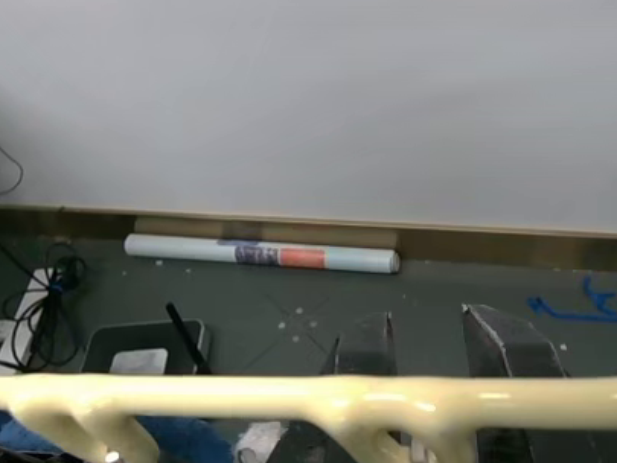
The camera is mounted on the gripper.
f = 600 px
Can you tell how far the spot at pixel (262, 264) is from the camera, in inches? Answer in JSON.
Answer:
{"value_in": 48.9}
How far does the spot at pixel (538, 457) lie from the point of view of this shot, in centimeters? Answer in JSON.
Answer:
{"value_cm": 6.0}
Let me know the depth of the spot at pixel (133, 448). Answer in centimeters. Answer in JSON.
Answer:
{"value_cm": 7.7}
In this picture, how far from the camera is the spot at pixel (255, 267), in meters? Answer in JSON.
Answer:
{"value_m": 1.249}
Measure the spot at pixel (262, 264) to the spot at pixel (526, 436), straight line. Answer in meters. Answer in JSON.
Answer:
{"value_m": 1.186}
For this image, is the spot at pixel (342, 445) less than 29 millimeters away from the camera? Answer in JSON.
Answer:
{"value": false}
